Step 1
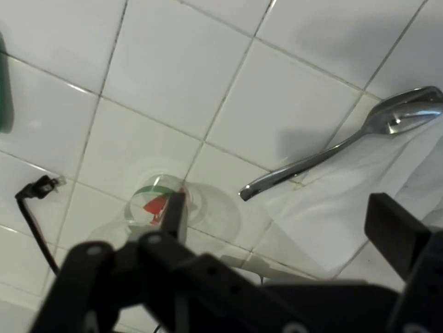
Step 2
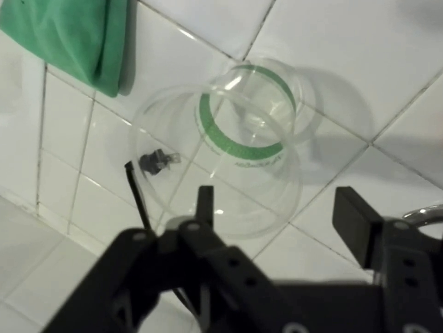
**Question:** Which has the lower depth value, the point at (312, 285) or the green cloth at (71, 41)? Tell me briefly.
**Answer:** The point at (312, 285), I think.

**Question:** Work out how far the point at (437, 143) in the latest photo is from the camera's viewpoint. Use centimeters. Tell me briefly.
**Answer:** Roughly 23.1 cm from the viewpoint.

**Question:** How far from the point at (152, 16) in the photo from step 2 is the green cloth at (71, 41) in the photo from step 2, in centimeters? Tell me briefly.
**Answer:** Approximately 6.5 cm.

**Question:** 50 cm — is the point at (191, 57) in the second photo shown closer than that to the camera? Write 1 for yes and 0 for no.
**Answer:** 1

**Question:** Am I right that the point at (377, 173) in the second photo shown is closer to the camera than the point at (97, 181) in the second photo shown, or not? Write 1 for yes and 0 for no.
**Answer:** 1

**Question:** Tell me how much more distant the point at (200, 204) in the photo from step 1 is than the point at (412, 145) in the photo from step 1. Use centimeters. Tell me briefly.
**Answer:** Around 6.9 cm, I think.

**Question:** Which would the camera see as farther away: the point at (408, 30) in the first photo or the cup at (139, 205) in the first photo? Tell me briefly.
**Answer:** The cup at (139, 205) in the first photo, I'd say.

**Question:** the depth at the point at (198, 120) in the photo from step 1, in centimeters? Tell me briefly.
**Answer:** 33.2 cm from the camera.

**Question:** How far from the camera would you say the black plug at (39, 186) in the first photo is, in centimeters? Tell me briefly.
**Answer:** About 36.7 cm.

